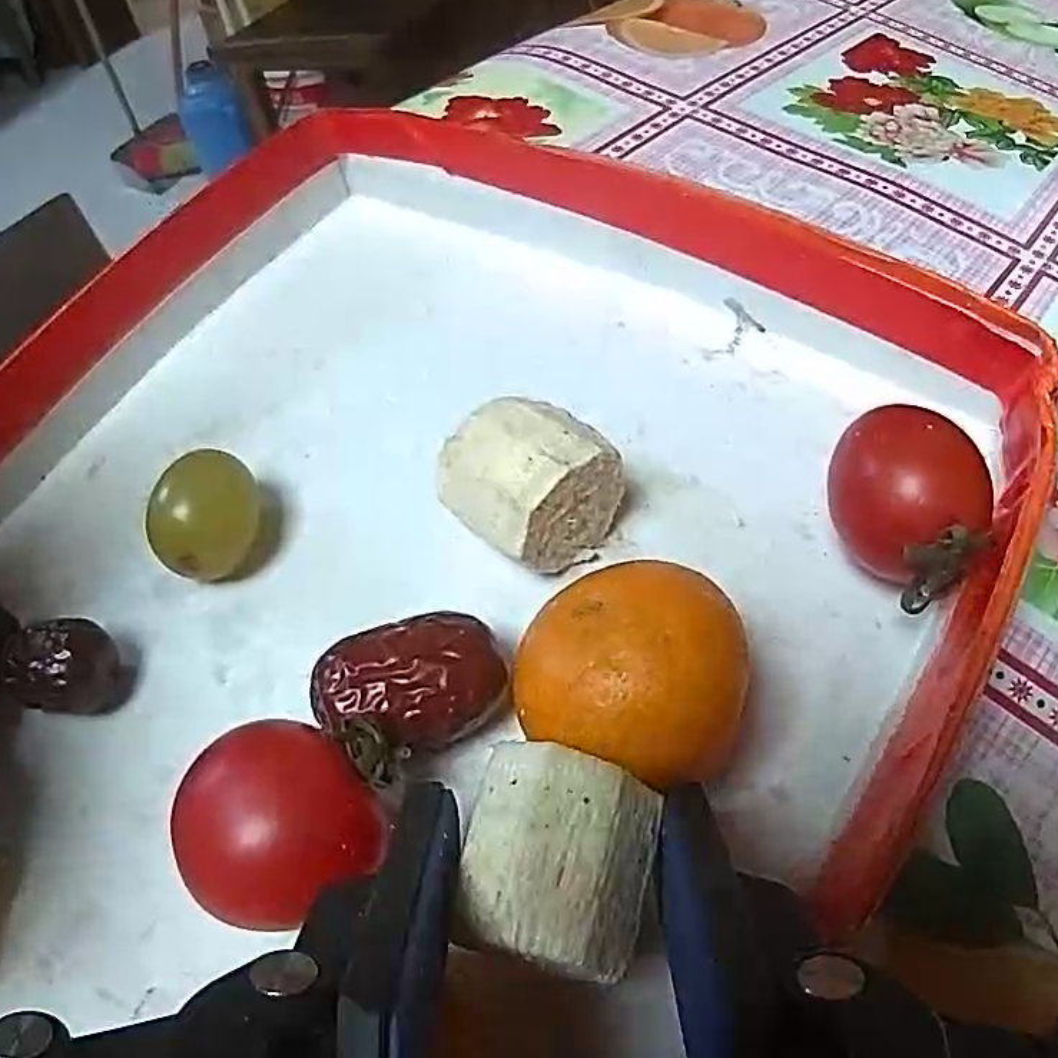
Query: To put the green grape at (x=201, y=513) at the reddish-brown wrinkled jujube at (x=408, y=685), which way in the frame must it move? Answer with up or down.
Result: Down
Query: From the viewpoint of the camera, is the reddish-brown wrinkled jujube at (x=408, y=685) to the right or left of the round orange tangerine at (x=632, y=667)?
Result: Left
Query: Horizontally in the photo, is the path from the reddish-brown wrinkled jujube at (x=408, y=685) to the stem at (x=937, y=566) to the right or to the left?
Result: Right
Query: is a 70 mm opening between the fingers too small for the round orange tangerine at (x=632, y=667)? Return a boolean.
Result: False
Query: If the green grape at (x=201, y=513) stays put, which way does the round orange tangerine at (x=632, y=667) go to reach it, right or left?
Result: Left
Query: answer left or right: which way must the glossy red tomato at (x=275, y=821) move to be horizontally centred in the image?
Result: Right
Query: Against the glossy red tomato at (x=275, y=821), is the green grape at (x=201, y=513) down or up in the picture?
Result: Up
